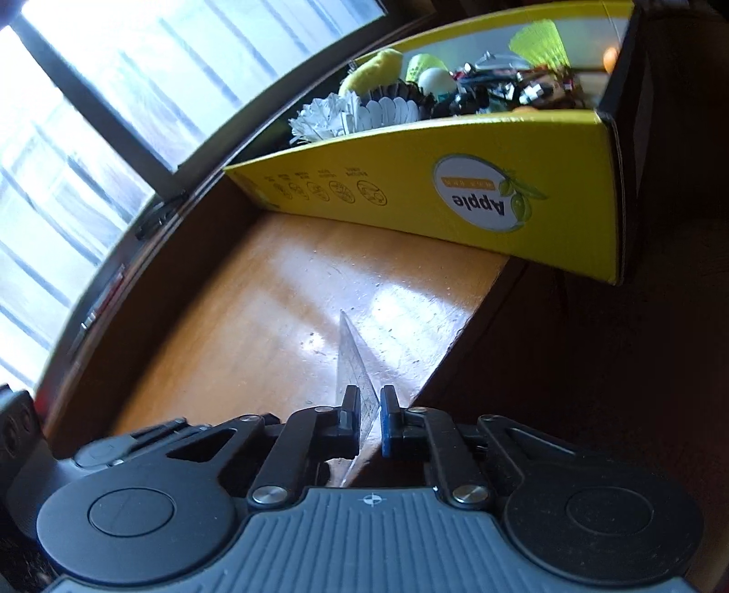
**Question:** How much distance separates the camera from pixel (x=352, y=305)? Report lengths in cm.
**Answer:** Depth: 26.4 cm.

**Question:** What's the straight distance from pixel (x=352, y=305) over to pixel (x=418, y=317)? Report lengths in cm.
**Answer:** roughly 6.2 cm

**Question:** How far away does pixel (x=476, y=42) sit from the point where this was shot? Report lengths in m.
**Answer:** I'd say 0.345 m.

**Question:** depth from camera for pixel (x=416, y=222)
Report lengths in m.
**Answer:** Maybe 0.249 m.

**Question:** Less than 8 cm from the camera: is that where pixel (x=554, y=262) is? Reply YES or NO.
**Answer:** NO

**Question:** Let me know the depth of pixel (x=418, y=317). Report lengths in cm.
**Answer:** It's roughly 22.1 cm from the lens.

